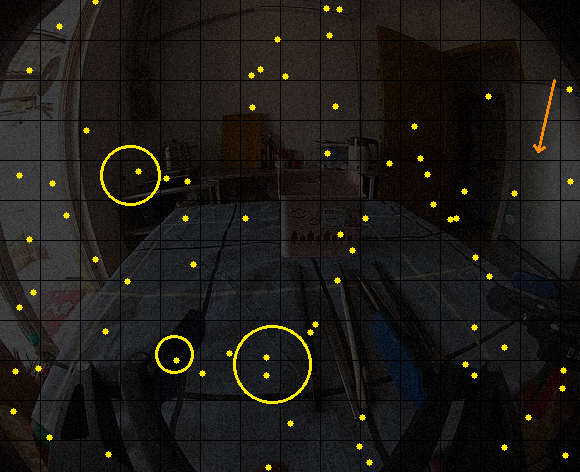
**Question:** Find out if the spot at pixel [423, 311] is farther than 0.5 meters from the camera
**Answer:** no

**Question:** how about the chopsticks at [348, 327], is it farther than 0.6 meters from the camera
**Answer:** no

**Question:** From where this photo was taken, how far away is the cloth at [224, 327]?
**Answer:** 0.237 meters

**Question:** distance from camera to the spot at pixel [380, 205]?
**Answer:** 0.670 meters

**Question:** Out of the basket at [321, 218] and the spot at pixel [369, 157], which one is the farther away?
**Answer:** the spot at pixel [369, 157]

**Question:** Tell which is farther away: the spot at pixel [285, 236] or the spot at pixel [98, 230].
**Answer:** the spot at pixel [98, 230]

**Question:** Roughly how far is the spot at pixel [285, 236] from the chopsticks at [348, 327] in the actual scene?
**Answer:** 0.197 meters

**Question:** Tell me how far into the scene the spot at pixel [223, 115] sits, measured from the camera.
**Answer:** 1.455 meters

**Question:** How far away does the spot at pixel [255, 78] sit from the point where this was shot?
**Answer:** 1.352 meters

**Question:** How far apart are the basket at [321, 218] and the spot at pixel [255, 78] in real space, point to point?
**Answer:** 1.642 meters

